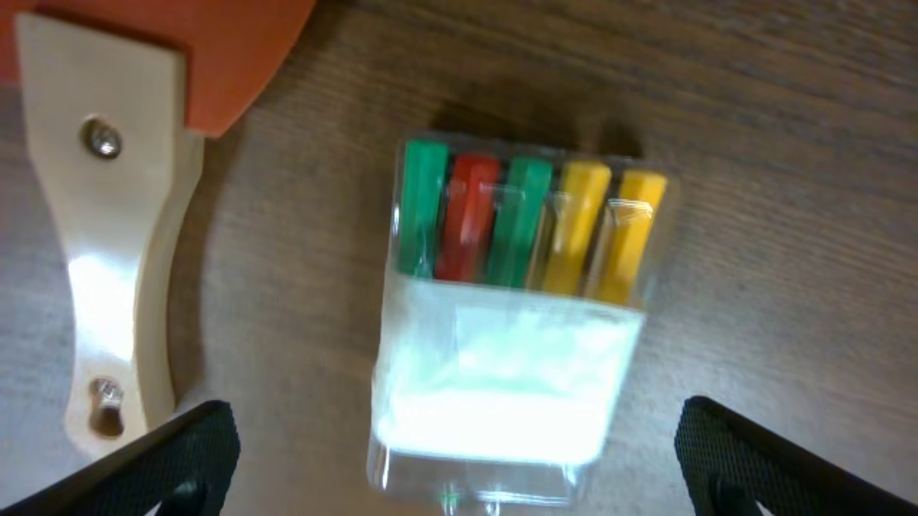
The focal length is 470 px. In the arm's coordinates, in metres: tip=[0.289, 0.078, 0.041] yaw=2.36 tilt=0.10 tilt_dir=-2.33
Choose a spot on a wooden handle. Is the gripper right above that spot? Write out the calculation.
Wooden handle: at (116, 152)
Where the gripper would land: (456, 356)
Gap right in the picture: about -0.083 m
Gap up in the picture: about 0.049 m
Picture right, in the arm's axes = (cos(yaw), sin(yaw)) = (cos(2.36), sin(2.36)) = (-0.710, 0.704)
Picture up, in the arm's axes = (-sin(yaw), cos(yaw)) = (-0.704, -0.710)
Move = gap right * picture right + gap up * picture up = -0.083 * (-0.710, 0.704) + 0.049 * (-0.704, -0.710) = (0.024, -0.093) m
Goal = tip + move = (0.289, 0.078) + (0.024, -0.093) = (0.313, -0.015) m
Length of the move = sqrt(0.024^2 + (-0.093)^2) = 0.096 m
Lined up (within 0.02 m)? 0.096 >= 0.02, so no
